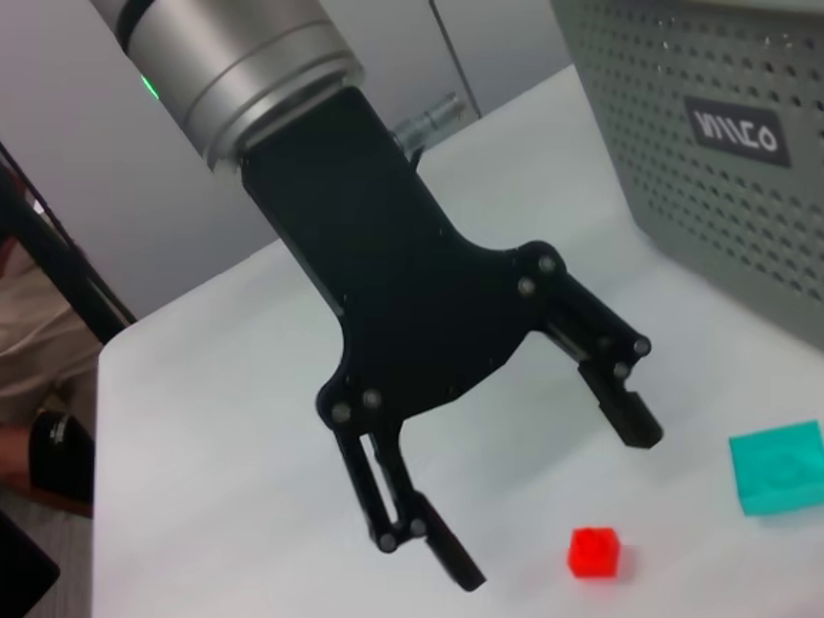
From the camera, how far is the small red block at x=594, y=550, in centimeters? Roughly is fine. Approximately 32cm.
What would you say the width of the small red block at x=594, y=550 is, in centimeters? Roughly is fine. Approximately 2cm.
